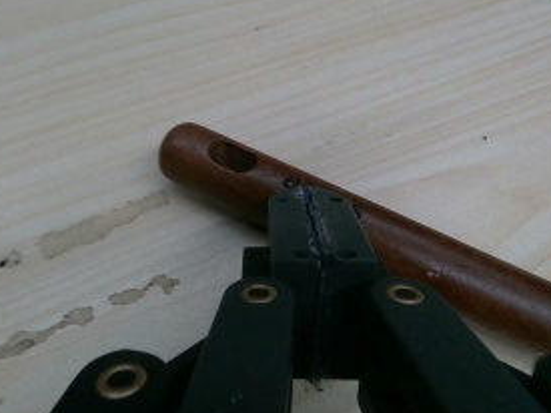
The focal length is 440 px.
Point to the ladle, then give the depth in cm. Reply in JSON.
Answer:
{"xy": [401, 251], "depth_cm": 10.3}

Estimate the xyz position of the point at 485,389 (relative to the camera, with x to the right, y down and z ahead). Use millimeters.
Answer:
(25, 21, 52)

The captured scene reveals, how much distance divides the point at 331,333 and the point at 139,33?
0.137 meters

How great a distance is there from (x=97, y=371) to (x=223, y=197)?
0.068 metres

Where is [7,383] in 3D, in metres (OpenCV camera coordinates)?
(-0.067, 0.044, 0.107)

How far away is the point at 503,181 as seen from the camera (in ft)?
0.457

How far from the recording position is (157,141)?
0.141m

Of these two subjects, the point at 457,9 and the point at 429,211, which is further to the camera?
the point at 457,9

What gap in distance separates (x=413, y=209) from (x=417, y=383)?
3.32 inches

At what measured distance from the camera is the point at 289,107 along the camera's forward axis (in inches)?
5.86

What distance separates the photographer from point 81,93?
0.490 ft

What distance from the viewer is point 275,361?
0.056 meters

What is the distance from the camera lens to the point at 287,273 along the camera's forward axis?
76 mm

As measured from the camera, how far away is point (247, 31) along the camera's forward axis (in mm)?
165

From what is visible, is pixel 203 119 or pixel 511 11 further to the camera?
pixel 511 11

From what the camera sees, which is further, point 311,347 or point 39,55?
point 39,55

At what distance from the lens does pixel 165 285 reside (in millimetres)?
119

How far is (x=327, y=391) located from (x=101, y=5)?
16.3cm
